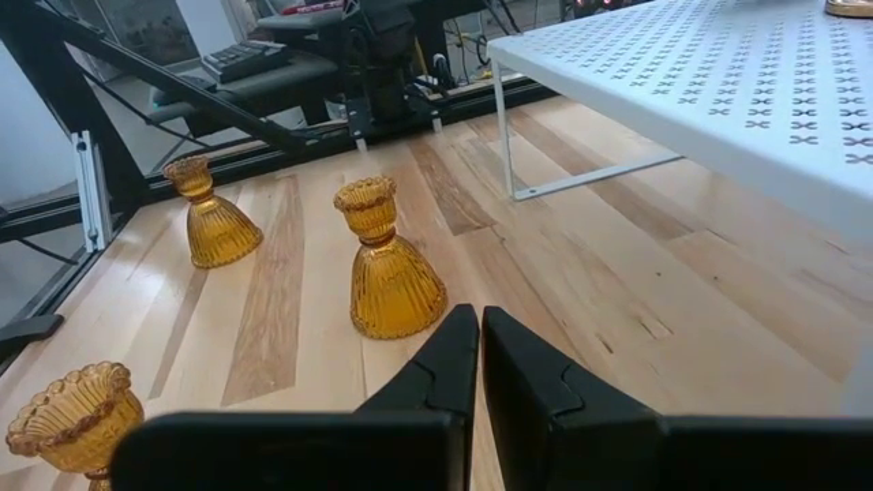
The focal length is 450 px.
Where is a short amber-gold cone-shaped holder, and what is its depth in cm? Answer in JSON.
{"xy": [398, 288], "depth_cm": 28.0}
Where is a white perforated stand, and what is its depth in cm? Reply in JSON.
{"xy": [734, 77], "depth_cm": 17.4}
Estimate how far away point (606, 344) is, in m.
0.250
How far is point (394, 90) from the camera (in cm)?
58.9
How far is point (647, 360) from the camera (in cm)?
23.5
